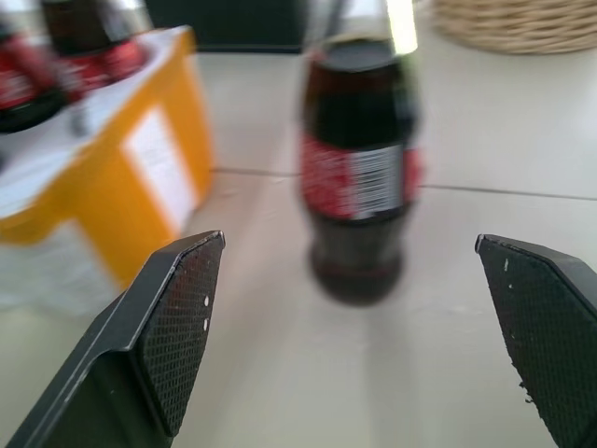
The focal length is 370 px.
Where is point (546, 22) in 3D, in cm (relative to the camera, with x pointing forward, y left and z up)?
(36.3, -25.1, 20.0)

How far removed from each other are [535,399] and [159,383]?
74 millimetres

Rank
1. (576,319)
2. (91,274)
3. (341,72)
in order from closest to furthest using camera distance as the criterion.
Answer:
(576,319) < (341,72) < (91,274)

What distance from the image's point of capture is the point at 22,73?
0.17 m

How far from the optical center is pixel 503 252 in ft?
0.29

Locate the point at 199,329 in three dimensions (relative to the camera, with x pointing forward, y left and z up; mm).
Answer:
(80, 21, -23)

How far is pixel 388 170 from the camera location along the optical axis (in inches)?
5.65

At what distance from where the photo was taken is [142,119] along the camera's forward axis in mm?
190

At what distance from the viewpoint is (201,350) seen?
0.08 m

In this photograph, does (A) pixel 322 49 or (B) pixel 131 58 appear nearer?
(A) pixel 322 49

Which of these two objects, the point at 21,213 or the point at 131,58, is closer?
the point at 21,213

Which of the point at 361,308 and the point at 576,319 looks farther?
the point at 361,308

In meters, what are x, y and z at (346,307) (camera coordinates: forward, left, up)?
(0.208, -0.029, -0.047)

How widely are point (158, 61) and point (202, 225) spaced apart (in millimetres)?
108

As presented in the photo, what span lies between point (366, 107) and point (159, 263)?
3.61 inches

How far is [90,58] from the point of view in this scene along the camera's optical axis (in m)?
0.19

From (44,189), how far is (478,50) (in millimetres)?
422

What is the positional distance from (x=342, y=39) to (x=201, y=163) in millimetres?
153

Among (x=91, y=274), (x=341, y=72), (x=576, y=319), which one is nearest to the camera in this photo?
(x=576, y=319)

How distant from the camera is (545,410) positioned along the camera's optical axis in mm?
72

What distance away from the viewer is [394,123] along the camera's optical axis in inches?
5.26

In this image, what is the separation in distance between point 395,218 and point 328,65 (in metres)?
0.07

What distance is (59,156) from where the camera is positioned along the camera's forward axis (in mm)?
156
